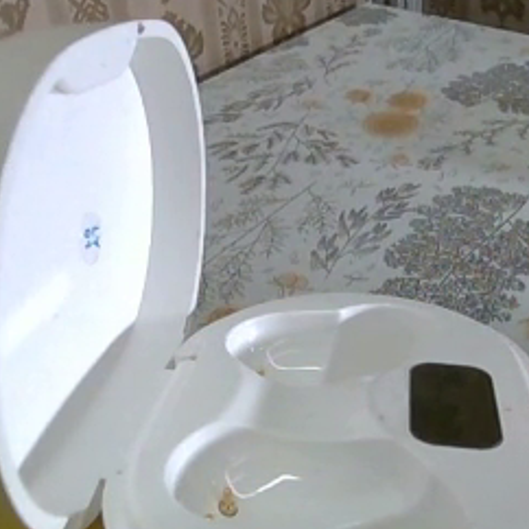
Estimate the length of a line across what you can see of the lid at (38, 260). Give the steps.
Actual size ≈ 3.6 cm
Opposite edges: (9, 528), (64, 30)
Apparent size = sqrt((64 - 9)^2 + (528 - 30)^2) = 501 px
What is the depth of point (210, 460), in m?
0.07
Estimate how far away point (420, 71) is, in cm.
69.3
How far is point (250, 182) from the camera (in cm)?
55.0
